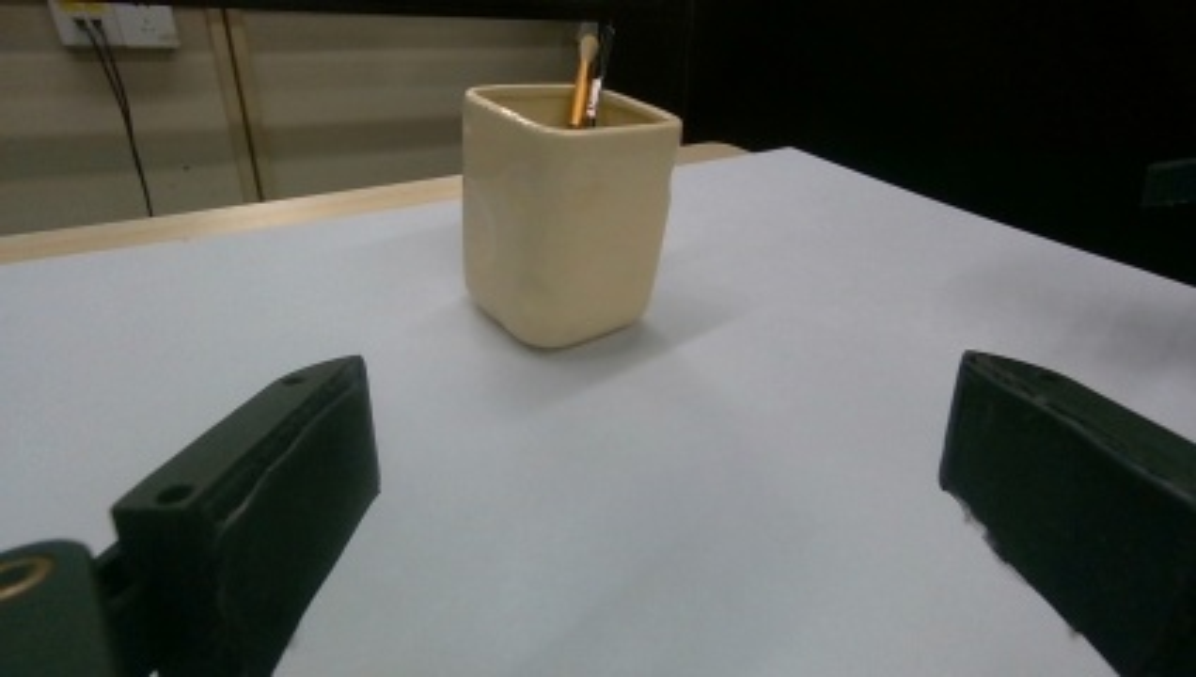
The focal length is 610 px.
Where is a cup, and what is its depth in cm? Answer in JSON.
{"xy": [565, 212], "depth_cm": 25.6}
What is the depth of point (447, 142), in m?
1.60
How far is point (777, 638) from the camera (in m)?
0.19
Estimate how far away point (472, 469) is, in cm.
23.3
